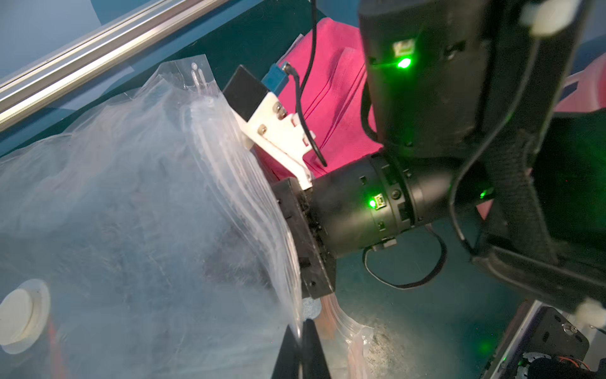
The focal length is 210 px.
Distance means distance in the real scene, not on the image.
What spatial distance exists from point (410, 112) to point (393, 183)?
1.74 inches

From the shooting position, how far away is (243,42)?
0.41 m

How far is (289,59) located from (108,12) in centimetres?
27.5

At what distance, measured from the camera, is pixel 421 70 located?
3.09 inches

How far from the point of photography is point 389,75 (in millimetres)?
86

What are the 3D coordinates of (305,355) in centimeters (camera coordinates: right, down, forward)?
(0.2, 5.0, 7.1)

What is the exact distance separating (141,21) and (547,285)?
49.8cm

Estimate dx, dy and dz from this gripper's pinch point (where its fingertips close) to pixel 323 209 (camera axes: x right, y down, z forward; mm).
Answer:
(14, -42, 40)

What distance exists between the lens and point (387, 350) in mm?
297

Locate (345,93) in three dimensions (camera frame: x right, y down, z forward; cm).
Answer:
(7.2, -15.5, 34.3)

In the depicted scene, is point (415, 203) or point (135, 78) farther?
point (135, 78)

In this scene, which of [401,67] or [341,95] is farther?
[341,95]

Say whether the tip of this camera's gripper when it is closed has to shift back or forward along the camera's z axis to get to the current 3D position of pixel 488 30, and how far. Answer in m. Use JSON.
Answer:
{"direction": "back", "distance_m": 0.029}

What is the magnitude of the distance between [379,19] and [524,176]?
0.07 metres

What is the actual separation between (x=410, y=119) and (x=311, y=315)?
0.802 feet

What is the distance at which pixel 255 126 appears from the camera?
0.492 feet

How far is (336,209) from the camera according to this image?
132mm

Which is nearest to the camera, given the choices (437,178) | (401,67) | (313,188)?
(401,67)

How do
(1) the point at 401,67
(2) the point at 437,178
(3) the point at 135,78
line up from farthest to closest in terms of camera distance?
(3) the point at 135,78, (2) the point at 437,178, (1) the point at 401,67

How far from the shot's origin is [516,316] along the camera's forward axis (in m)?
0.32

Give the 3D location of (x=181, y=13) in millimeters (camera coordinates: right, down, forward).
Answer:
(-193, -277, 344)

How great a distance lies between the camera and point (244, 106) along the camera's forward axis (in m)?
0.15

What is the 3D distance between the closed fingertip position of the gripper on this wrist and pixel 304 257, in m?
0.04

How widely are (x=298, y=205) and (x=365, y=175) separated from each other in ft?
0.15

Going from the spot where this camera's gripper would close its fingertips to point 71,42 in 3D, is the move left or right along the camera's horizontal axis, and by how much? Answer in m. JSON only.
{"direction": "left", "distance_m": 0.333}

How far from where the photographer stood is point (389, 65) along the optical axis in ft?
0.27
